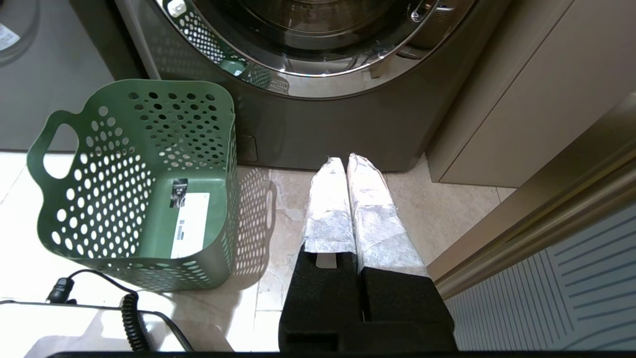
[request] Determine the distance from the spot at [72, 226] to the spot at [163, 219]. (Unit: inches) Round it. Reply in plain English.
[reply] The spot at [72, 226] and the spot at [163, 219] are 10 in apart.
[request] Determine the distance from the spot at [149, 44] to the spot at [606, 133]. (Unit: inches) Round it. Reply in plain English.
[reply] The spot at [149, 44] and the spot at [606, 133] are 27 in apart.
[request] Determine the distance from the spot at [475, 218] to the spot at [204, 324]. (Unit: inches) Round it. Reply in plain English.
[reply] The spot at [475, 218] and the spot at [204, 324] are 29 in apart.
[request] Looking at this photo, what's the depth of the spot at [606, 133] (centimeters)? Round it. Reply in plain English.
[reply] The spot at [606, 133] sits 30 cm from the camera.
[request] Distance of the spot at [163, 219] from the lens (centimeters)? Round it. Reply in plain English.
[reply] The spot at [163, 219] sits 80 cm from the camera.
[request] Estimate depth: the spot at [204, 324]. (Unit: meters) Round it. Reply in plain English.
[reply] The estimated depth of the spot at [204, 324] from the camera is 0.69 m.
